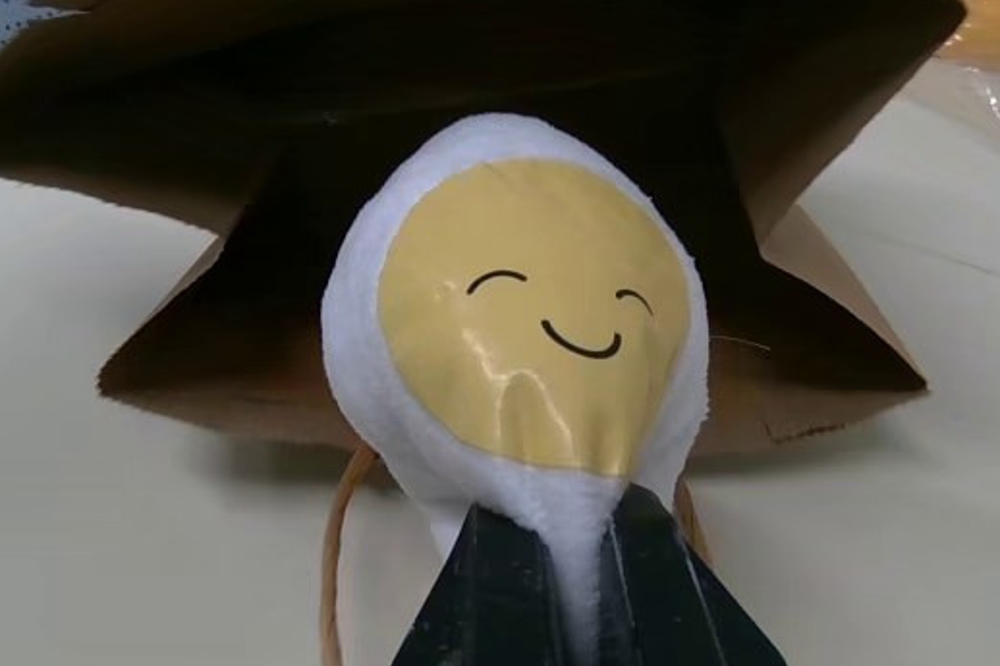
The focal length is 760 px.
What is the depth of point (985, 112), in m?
0.30
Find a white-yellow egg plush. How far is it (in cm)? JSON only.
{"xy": [531, 334], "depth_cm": 8.6}
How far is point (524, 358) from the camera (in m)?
0.09
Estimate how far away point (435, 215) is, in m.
0.10
